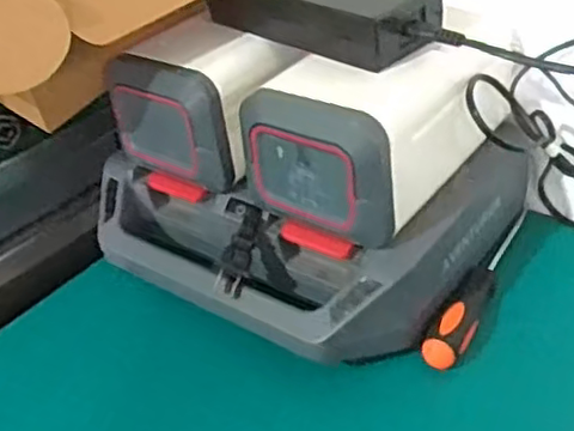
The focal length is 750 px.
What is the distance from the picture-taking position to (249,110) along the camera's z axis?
47.9 cm

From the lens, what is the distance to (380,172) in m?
0.44

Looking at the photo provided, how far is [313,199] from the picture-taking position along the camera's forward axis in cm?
48.1

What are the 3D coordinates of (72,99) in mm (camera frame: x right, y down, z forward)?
(-158, -85, 554)

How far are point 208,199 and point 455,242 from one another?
188mm

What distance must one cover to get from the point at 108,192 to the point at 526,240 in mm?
332

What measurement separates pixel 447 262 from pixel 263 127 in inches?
6.07

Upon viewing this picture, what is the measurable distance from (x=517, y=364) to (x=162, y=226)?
0.990ft

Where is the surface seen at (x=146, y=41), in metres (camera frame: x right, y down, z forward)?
(-0.106, -0.131, 0.564)

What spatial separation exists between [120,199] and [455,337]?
28.4 cm

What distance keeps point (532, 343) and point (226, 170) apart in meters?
0.28

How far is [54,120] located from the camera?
21.90 inches

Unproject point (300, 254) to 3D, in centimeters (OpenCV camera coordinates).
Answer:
(1.0, 2.8, 53.3)

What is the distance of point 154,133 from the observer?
581mm

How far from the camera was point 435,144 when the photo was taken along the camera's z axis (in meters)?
0.49

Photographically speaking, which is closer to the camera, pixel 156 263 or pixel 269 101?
pixel 269 101

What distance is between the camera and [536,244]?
1.883 feet

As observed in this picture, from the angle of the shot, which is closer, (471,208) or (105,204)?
(471,208)

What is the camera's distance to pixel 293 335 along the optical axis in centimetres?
48.3

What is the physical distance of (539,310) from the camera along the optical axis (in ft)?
1.93

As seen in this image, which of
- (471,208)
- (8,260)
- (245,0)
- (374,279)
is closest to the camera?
(374,279)

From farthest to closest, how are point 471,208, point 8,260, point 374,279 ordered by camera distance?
point 8,260, point 471,208, point 374,279

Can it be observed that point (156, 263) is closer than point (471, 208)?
No
